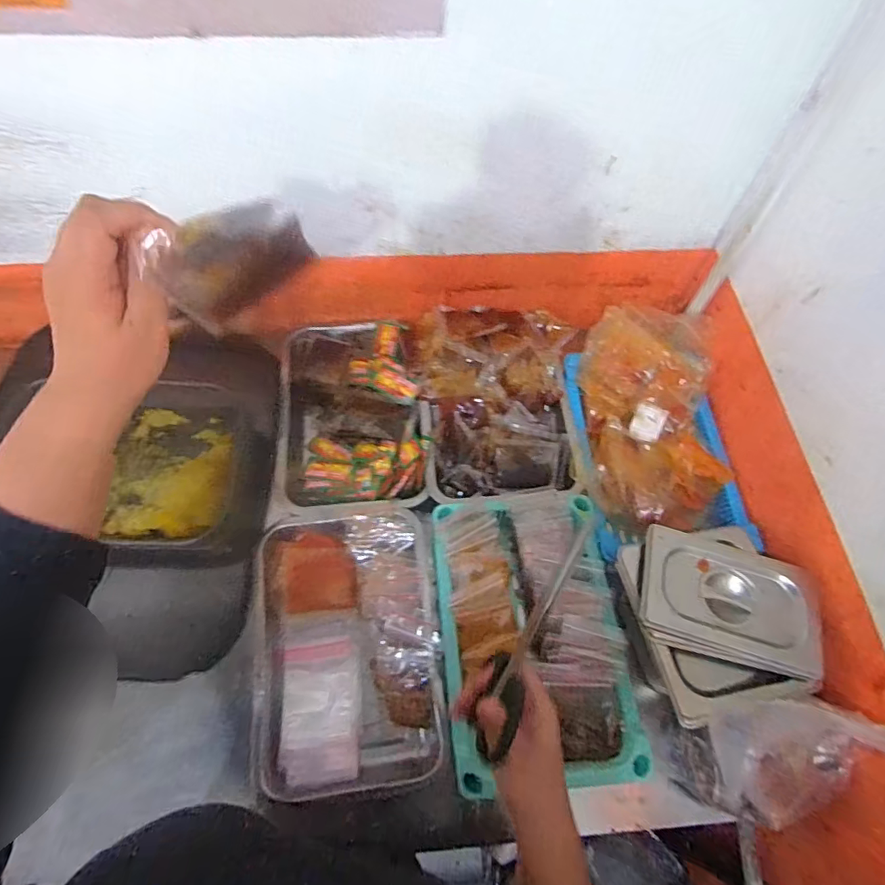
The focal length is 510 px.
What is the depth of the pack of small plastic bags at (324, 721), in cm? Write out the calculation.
Edge pixels: (324, 637), (317, 788)
Physical size ≈ 16.5 cm
Size in the image = √((324 − 317)² + (788 − 637)²) = 151 px
Distance = focal length × physical size / size in the image = 510 × 16.5 / 151 = 55.7 cm
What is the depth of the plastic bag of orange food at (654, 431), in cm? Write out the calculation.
Edge pixels: (641, 306), (670, 527)
Physical size ≈ 29.4 cm
Size in the image = √((670 − 641)² + (527 − 306)²) = 223 px
Distance = focal length × physical size / size in the image = 510 × 29.4 / 223 = 67.2 cm
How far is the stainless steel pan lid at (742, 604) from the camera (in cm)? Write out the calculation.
Edge pixels: (641, 564), (821, 633)
Physical size ≈ 20.1 cm
Size in the image = √((821 − 641)² + (633 − 564)²) = 193 px
Distance = focal length × physical size / size in the image = 510 × 20.1 / 193 = 53.1 cm
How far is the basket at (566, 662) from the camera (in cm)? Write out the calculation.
Edge pixels: (538, 496), (570, 788)
Physical size ≈ 33.7 cm
Size in the image = √((570 − 538)² + (788 − 496)²) = 294 px
Distance = focal length × physical size / size in the image = 510 × 33.7 / 294 = 58.5 cm
